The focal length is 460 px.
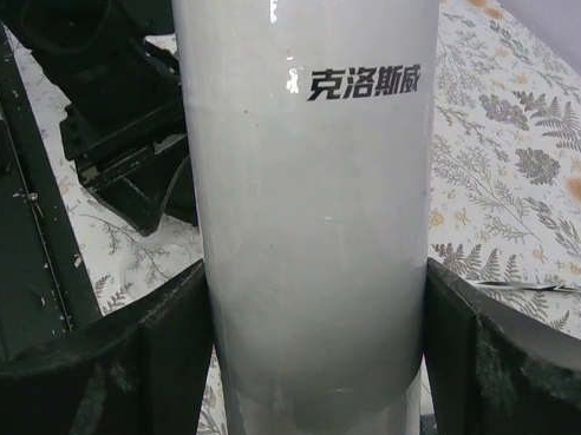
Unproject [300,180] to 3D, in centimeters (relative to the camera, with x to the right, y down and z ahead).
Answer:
(0.2, -0.7, 9.2)

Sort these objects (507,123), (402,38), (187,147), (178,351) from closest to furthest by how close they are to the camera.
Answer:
(402,38) → (178,351) → (187,147) → (507,123)

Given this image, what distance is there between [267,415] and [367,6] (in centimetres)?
9.5

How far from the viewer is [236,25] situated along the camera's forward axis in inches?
3.32

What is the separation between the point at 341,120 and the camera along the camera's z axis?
3.46 inches

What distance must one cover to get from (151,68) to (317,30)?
0.760ft

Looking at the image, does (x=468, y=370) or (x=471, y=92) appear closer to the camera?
(x=468, y=370)

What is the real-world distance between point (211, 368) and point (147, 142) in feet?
0.581

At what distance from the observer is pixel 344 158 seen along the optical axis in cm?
9.0

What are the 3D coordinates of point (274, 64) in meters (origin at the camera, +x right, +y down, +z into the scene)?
(-0.003, -0.028, 0.085)

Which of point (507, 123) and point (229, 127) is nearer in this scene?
point (229, 127)

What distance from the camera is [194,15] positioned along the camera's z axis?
90mm

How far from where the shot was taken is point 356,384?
109 mm

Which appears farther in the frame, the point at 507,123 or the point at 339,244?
the point at 507,123

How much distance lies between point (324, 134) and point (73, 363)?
0.186 ft

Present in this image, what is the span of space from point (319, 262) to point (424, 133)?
37 mm

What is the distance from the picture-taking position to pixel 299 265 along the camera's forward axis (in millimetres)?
98

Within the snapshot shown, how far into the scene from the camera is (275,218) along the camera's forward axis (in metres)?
0.095

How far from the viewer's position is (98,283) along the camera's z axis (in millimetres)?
388

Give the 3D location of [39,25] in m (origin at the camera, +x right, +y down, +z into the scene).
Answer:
(-0.126, -0.097, 0.238)

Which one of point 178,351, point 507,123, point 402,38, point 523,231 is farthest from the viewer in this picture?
point 507,123

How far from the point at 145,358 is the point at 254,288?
0.026m

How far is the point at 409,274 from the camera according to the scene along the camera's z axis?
109mm
